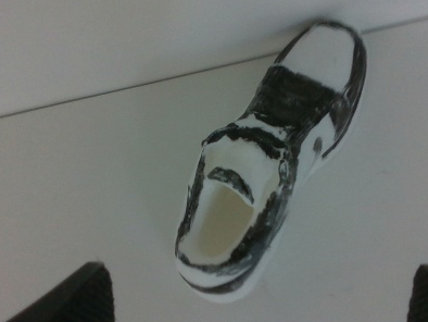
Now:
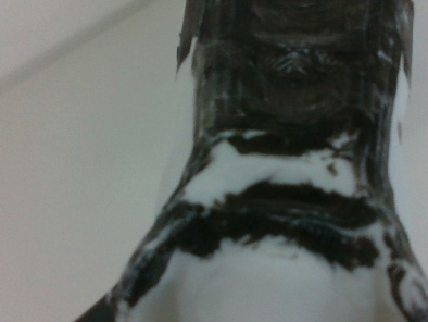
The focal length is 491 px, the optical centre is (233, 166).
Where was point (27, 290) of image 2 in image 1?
[139, 213]
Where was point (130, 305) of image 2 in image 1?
on the gripper
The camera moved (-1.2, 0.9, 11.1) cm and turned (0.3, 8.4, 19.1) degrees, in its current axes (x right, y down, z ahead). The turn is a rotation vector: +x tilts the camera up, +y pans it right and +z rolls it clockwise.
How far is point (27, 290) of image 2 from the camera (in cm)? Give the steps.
Match in image 1: (139, 213)
Lens distortion: small
Without the rotation = (139, 213) rotated by (-0.3, -8.4, -19.1) degrees = (85, 259)
Disparity in x = 85 - 27 = 58 px
Pixels from centre = 85 - 233 = -148 px
Depth = (focal length * move right - pixels from centre * move ahead) / disparity = (491 * (-1.2) - (-148) * 11.1) / 58 = (-589.2 - (-1642.8)) / 58 = 1053.6 / 58 = 18.2 cm
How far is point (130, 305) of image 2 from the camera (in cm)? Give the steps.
Match in image 1: it moves with the camera, so can't triangulate
Estimated depth ~ 9.0 cm
